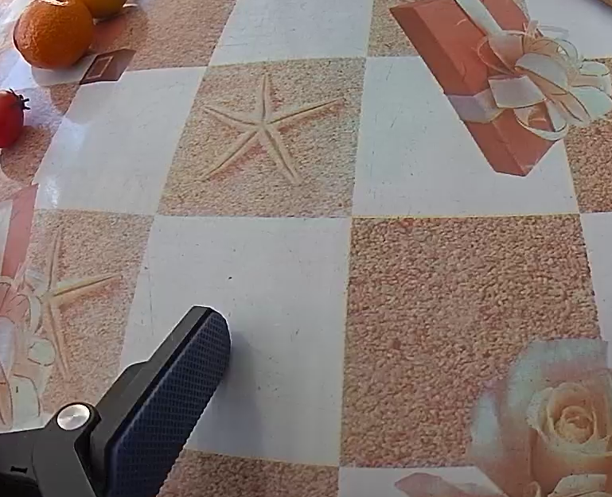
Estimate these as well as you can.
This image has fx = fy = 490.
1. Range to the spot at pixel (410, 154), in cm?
Approximately 14.1 centimeters.
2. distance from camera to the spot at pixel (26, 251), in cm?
The camera is 15.4 centimeters from the spot at pixel (26, 251).
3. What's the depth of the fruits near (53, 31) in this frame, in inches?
7.1 inches.
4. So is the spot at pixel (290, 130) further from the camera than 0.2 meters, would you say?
no
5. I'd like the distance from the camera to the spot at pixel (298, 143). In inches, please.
Approximately 6.0 inches.
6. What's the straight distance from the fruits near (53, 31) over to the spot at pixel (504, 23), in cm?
Somewhere around 19.0 centimeters.
